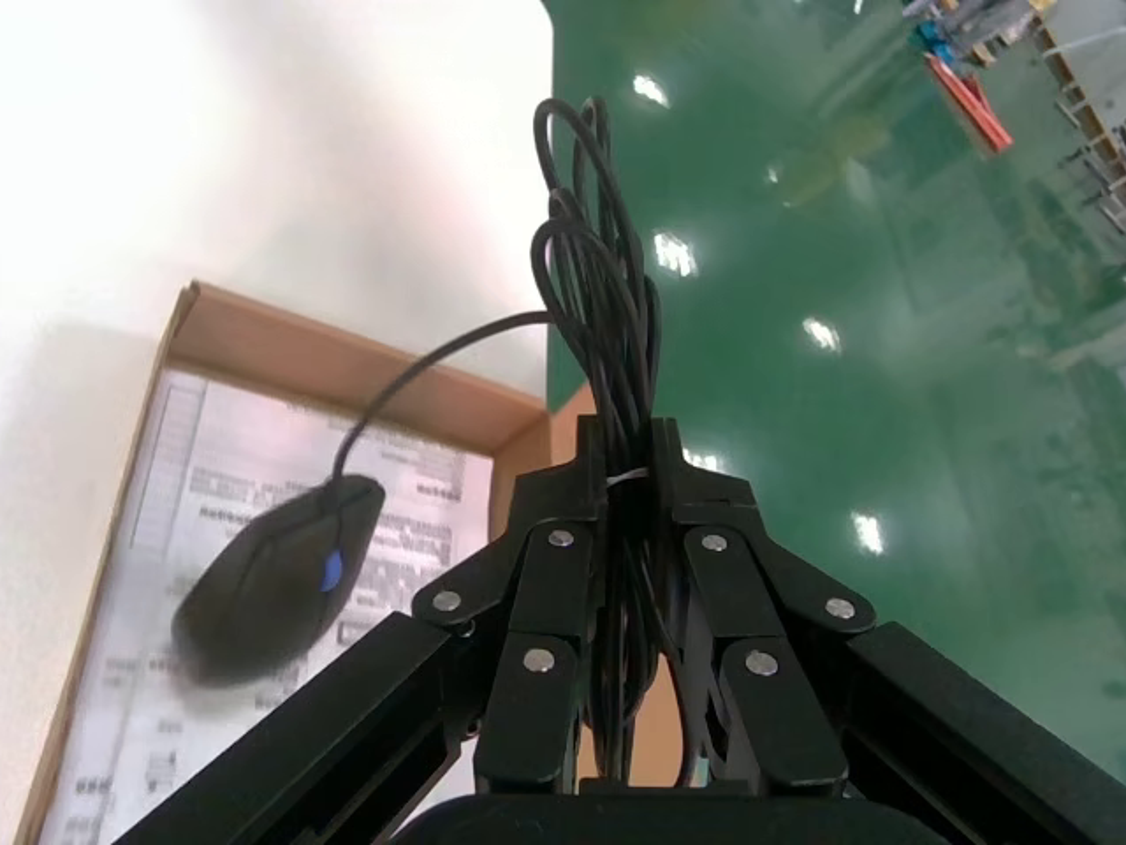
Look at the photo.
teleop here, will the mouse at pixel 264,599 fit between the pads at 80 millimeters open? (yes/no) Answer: yes
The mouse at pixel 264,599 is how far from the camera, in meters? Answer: around 0.288 meters
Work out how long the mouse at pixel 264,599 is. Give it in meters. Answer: around 0.102 meters
